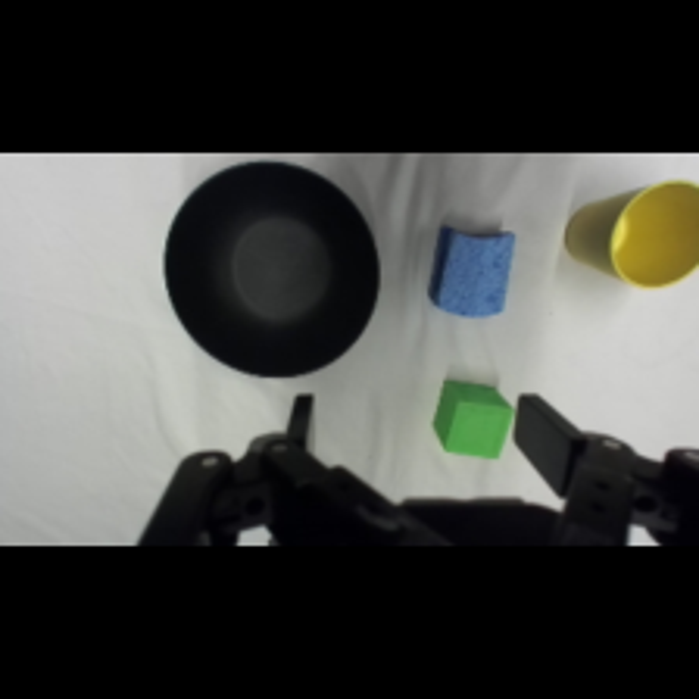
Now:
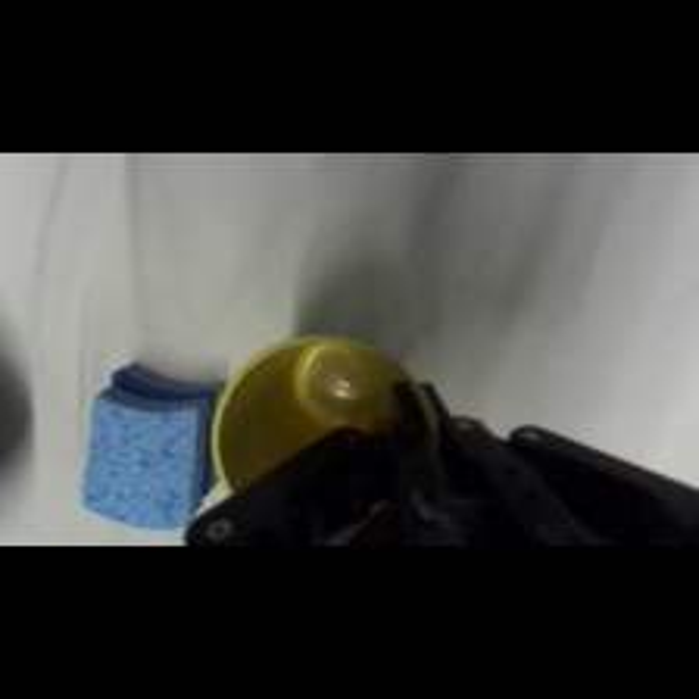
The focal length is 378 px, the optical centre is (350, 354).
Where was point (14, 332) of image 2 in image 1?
[368, 215]
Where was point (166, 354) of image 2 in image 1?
[463, 217]
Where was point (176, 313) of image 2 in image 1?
[472, 189]
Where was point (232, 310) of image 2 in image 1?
[507, 182]
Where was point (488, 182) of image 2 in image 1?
out of view
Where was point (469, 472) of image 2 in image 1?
on the gripper
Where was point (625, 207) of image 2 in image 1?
out of view
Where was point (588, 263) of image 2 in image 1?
out of view
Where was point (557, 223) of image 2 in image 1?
out of view
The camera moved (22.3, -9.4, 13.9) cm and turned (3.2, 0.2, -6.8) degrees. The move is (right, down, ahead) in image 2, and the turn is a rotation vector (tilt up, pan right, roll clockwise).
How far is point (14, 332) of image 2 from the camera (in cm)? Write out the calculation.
Same point in image 1: (368, 215)
Lens distortion: small
Without the rotation = (368, 215) rotated by (-3.2, -0.2, 6.8) degrees = (381, 241)
Parallax in x = 381 − 14 = 367 px
Pixels from centre = 381 − 350 = 31 px
Depth = (focal length × move right − pixels from centre × move ahead) ÷ parallax = (378 × 22.3 − 31 × 13.9) ÷ 367 = (8429.4 − 430.9) ÷ 367 = 7998.5 ÷ 367 = 21.8 cm
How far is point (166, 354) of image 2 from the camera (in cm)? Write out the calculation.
Same point in image 1: (463, 217)
Lens distortion: small
Without the rotation = (463, 217) rotated by (-3.2, -0.2, 6.8) degrees = (474, 254)
Parallax in x = 474 − 166 = 308 px
Pixels from centre = 474 − 350 = 124 px
Depth = (focal length × move right − pixels from centre × move ahead) ÷ parallax = (378 × 22.3 − 124 × 13.9) ÷ 308 = (8429.4 − 1723.6) ÷ 308 = 6705.8 ÷ 308 = 21.8 cm
